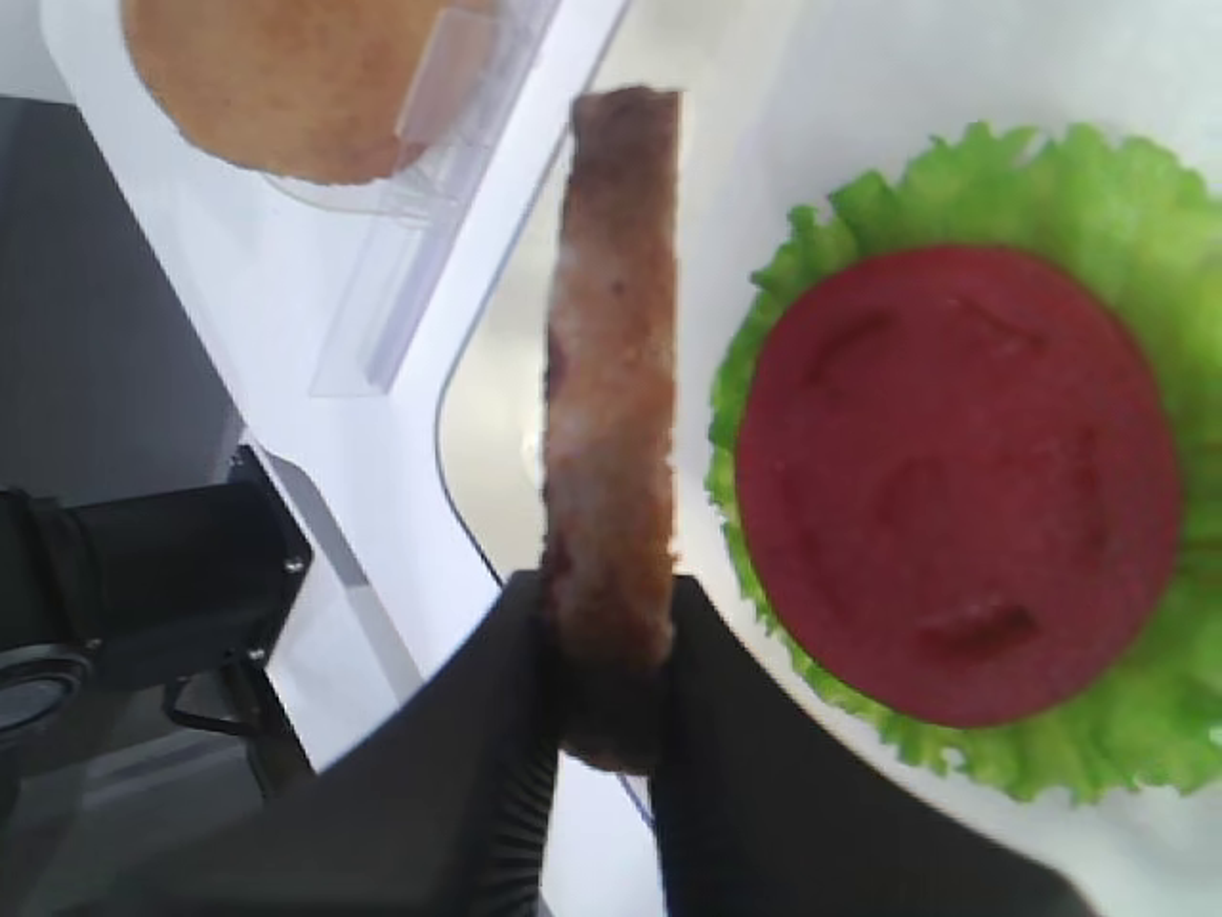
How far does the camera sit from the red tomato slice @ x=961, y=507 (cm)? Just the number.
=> 16.1
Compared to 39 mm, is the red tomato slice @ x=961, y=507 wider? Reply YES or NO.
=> YES.
